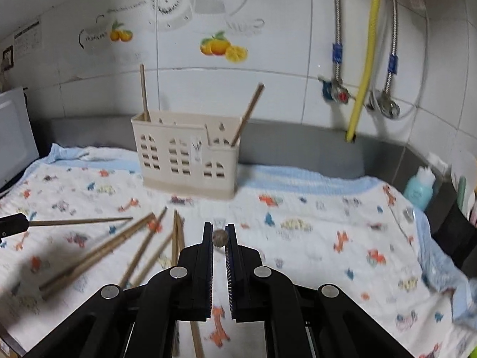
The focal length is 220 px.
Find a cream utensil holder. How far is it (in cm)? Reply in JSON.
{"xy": [187, 160], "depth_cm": 38.2}
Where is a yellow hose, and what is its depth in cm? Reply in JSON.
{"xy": [372, 38], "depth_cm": 29.0}
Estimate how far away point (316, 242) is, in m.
0.317
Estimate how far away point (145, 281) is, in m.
0.258
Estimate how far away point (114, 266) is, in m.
0.275
